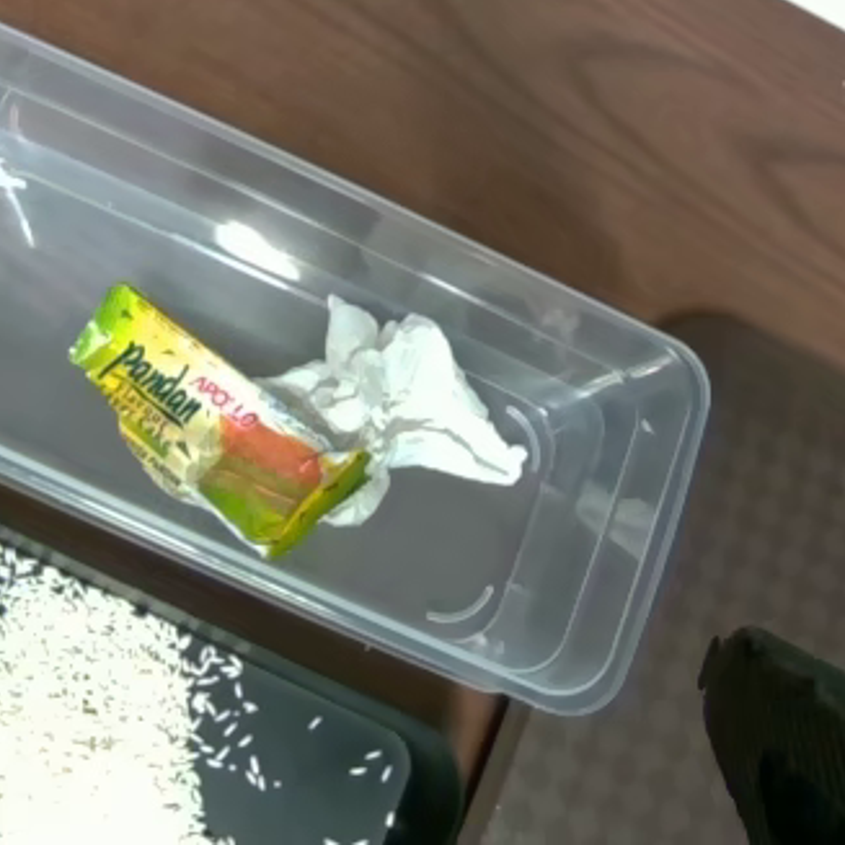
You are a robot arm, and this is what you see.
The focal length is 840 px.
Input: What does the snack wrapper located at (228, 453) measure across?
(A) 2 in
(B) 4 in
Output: A
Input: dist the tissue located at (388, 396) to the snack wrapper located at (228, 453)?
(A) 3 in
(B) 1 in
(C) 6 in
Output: A
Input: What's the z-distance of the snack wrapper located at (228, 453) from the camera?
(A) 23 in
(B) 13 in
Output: B
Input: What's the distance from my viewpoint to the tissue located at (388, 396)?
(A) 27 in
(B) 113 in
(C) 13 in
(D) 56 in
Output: C
